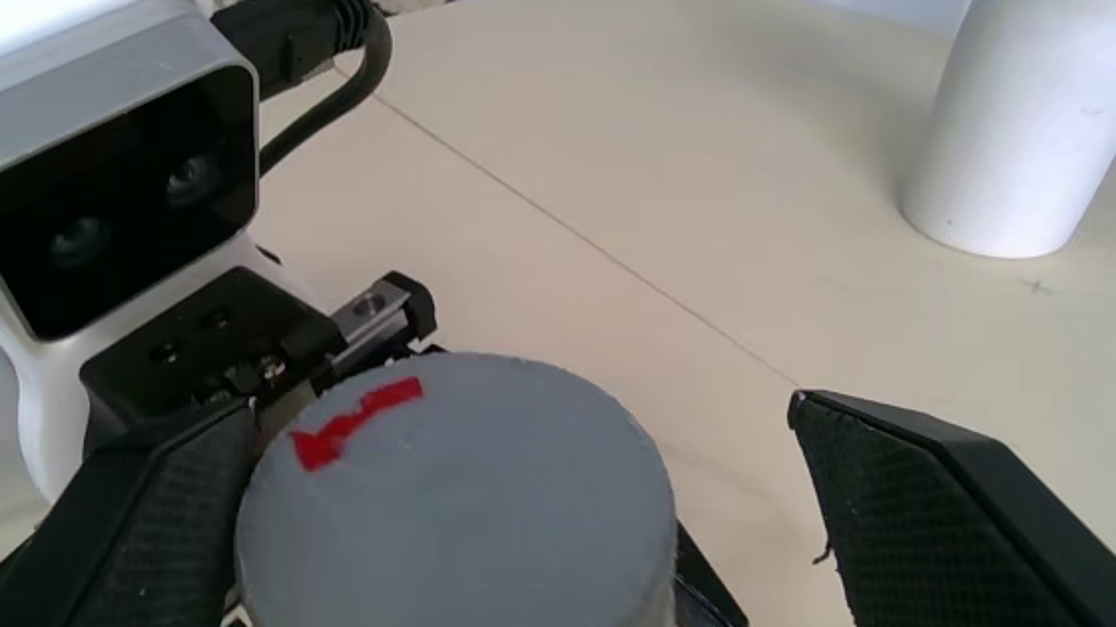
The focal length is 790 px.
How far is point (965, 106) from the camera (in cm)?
36.5
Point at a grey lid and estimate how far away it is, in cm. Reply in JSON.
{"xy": [453, 580], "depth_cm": 7.6}
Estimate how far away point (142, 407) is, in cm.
12.5
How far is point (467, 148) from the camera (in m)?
0.495
